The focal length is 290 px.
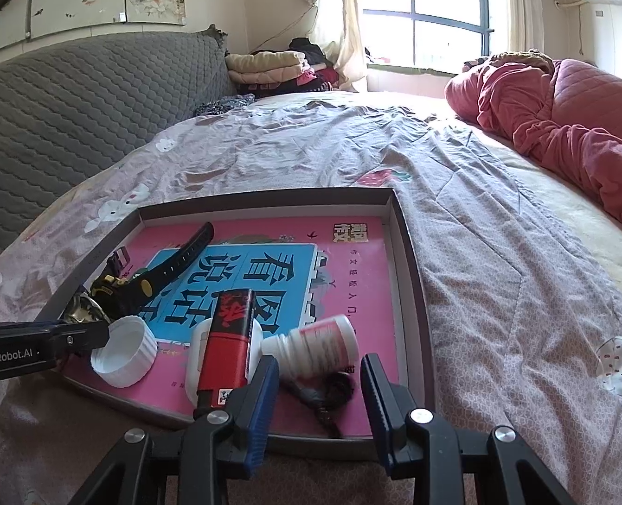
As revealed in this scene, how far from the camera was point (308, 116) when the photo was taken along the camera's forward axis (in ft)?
2.434

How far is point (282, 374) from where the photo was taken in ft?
0.418

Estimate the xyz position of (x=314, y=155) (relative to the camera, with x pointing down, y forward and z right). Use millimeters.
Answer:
(-162, 456, 5)

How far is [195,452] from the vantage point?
53mm

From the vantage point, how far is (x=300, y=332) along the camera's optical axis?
13.6cm

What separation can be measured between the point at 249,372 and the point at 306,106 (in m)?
0.941

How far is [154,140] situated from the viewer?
2.234 ft

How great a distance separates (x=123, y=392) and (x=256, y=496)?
0.108 meters

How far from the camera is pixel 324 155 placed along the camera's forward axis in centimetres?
45.6

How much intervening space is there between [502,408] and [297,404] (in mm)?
110

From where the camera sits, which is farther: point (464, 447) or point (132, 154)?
point (132, 154)

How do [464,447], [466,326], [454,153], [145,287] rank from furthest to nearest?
1. [454,153]
2. [145,287]
3. [466,326]
4. [464,447]

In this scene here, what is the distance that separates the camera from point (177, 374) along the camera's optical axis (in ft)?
0.487

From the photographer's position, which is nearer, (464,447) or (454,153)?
(464,447)

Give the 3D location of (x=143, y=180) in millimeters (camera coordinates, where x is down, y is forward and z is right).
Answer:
(-150, 477, -326)

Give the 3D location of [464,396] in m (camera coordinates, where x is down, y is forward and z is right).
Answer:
(0.070, 0.114, 0.077)

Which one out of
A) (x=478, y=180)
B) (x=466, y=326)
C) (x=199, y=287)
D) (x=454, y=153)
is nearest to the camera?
(x=466, y=326)

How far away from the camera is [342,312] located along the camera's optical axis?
0.179 metres

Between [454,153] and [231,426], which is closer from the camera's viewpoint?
[231,426]

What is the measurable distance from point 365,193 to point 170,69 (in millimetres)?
1346

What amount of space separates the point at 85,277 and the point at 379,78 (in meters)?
2.839

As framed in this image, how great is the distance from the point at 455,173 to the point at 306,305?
33.9 centimetres

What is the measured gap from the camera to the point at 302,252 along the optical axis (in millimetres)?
238
